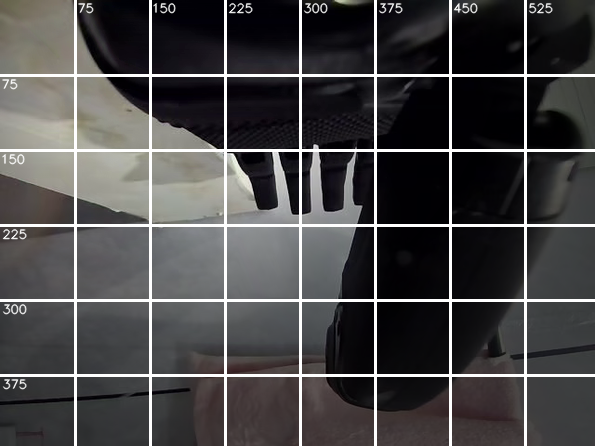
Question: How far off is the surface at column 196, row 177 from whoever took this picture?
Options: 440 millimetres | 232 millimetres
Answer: 232 millimetres

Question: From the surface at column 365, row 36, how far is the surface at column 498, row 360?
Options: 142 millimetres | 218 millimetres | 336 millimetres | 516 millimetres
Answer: 336 millimetres

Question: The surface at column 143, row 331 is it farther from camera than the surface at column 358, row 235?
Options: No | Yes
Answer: Yes

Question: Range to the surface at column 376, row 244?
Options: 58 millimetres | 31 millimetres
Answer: 58 millimetres

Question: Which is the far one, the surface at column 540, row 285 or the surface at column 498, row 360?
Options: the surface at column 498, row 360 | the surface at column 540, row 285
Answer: the surface at column 540, row 285

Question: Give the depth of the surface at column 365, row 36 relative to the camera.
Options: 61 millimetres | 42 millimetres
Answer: 42 millimetres

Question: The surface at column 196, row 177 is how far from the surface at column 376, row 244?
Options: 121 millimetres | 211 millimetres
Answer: 211 millimetres

